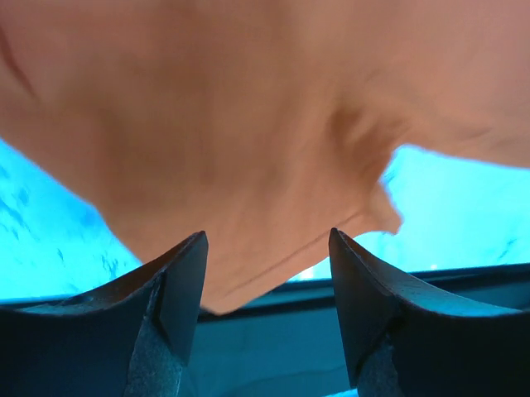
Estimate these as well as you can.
Question: Give the lateral move that would center the gripper on the orange cloth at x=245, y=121. Measure in centimetres. A rough figure will do.
Answer: left 1 cm

Question: Along the approach axis, how far is the orange cloth ahead of the jaws in centimetres? A rough figure will do.
Answer: 5 cm

